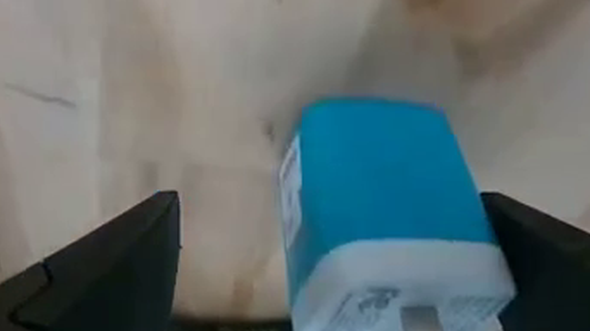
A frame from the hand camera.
Say whether the blue plug-in charger is less than 6 centimetres from the pincer tips. Write 1 for yes and 0 for no.
1
